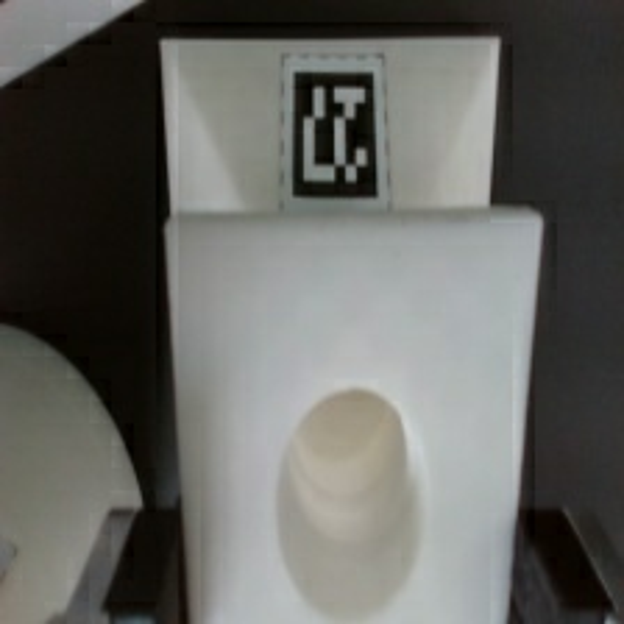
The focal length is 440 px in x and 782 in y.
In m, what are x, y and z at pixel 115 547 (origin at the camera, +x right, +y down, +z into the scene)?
(-0.034, 0.023, 0.074)

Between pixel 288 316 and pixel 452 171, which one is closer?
pixel 288 316

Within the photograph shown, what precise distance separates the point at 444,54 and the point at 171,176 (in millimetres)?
76

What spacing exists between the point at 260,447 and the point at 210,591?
0.059ft

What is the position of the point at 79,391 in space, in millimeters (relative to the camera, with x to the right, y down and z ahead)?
(-73, 15, 137)

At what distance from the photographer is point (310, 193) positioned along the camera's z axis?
110mm

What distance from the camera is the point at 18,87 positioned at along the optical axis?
0.123 meters

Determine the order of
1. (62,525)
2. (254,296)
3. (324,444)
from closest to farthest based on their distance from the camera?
(254,296)
(324,444)
(62,525)

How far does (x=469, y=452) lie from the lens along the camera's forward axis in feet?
0.242

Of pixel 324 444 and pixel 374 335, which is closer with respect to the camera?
pixel 374 335

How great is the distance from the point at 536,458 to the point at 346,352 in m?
0.105

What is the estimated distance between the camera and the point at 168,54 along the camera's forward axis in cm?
11.4

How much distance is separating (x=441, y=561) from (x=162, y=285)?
94 mm

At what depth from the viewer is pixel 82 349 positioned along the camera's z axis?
137 mm

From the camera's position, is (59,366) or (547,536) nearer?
(547,536)

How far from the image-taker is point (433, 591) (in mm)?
78

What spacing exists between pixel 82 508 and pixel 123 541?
2.37 inches

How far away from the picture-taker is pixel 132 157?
0.127 meters

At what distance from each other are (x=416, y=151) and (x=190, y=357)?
7.5 cm

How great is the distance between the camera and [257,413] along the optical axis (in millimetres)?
72

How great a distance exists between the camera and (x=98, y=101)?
12.4 cm

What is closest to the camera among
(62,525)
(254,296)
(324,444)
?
(254,296)

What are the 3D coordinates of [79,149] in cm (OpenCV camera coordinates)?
(-6.8, -2.5, 12.6)
